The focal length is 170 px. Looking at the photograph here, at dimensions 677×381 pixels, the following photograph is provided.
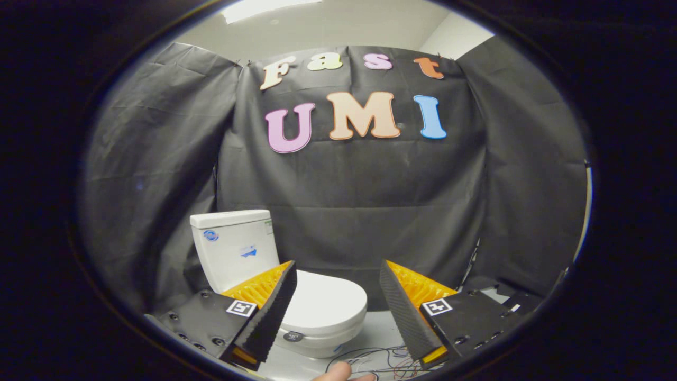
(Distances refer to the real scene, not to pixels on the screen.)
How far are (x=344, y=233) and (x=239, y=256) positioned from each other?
0.497 meters

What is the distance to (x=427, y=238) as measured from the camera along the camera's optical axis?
2.583ft

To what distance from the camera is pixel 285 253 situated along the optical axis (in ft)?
2.835

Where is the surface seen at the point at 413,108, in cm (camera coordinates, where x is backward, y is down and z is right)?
(-73.9, -53.0, 36.9)

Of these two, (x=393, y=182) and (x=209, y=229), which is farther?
(x=393, y=182)

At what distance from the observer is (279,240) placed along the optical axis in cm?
86.8

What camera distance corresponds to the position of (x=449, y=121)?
2.403 ft

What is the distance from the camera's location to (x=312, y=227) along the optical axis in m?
0.843

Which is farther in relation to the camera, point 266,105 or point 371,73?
point 266,105

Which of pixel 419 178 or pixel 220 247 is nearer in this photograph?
pixel 220 247

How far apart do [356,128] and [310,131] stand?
22.8 centimetres

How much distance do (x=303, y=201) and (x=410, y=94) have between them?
2.874ft

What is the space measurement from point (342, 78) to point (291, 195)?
31.39 inches

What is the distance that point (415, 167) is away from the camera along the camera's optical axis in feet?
2.528

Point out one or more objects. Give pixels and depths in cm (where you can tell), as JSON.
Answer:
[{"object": "toilet lid", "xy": [328, 304]}, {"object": "tank", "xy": [235, 246], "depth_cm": 51.3}, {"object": "floor", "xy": [370, 333]}]

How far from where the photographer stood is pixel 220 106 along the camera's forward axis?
764mm

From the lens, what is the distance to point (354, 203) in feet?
2.702

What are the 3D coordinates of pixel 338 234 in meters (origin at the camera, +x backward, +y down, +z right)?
(-0.829, 0.208, -0.018)
